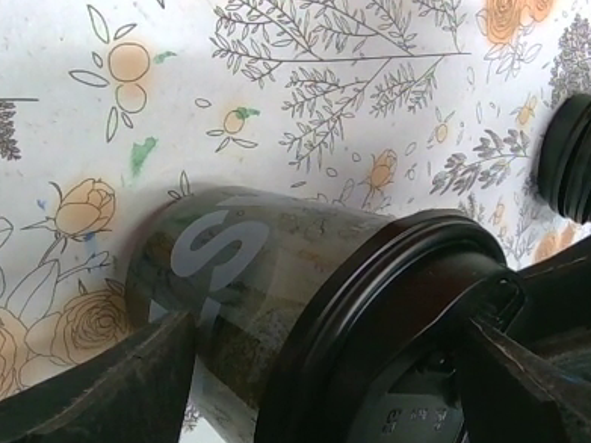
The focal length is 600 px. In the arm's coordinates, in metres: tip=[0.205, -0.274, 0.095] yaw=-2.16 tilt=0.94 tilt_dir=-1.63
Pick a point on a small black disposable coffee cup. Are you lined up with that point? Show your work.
Small black disposable coffee cup: at (333, 307)
Spot straight below the gripper: (324, 328)
Offset right in the picture ≈ -0.013 m
Offset up in the picture ≈ 0.018 m
Picture right, in the arm's axes = (cos(yaw), sin(yaw)) = (cos(-2.16), sin(-2.16)) = (-0.556, -0.831)
Picture up, in the arm's axes = (-sin(yaw), cos(yaw)) = (0.831, -0.556)
Move = offset right × picture right + offset up × picture up = -0.013 × (-0.556, -0.831) + 0.018 × (0.831, -0.556) = (0.022, 0.001) m
Target = tip + move = (0.205, -0.274) + (0.022, 0.001) = (0.227, -0.273) m
Distance to move = √(0.022² + 0.001²) = 0.022 m
Lined up (within 0.02 m)? 0.022 ≥ 0.02, so no
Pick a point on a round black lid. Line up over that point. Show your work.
Round black lid: at (360, 436)
Spot straight below the gripper: (324, 328)
Offset right in the picture ≈ -0.017 m, ignoring height (the point only appears right of the landing spot because of the viewpoint)
Offset up in the picture ≈ -0.008 m
Picture right, in the arm's axes = (cos(yaw), sin(yaw)) = (cos(-2.16), sin(-2.16)) = (-0.556, -0.831)
Picture up, in the arm's axes = (-sin(yaw), cos(yaw)) = (0.831, -0.556)
Move = offset right × picture right + offset up × picture up = -0.017 × (-0.556, -0.831) + (-0.008) × (0.831, -0.556) = (0.003, 0.019) m
Target = tip + move = (0.205, -0.274) + (0.003, 0.019) = (0.208, -0.255) m
Distance to move = √(0.003² + 0.019²) = 0.019 m
Lined up to begin with (within 0.02 m)? 0.019 < 0.02, so yes
